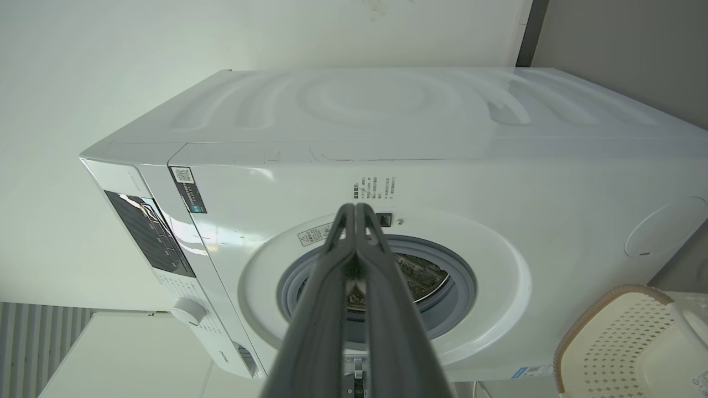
1. Given point x=403, y=164 and point x=582, y=260, return the one farther from the camera. Reply in plain English.
I think point x=582, y=260.
2. Answer this for the image: point x=57, y=304 closer to the camera than point x=534, y=226? Write 1 for yes and 0 for no.
0
3. Along the viewing direction, how far away is point x=412, y=76? Reply in plain English.
0.666 metres or so.
4. What's the distance to point x=145, y=190 from the camera position? Reply in plain English.
Looks like 0.325 metres.
5. Need depth of point x=567, y=130 from the camera. Reply in plain English.
Its depth is about 0.362 metres.
6. how far away is point x=145, y=190 from point x=534, y=226
Reply in plain English.
About 0.495 metres apart.
7. How far off is point x=412, y=76 from point x=403, y=164? Reply in plain English.
0.457 metres or so.
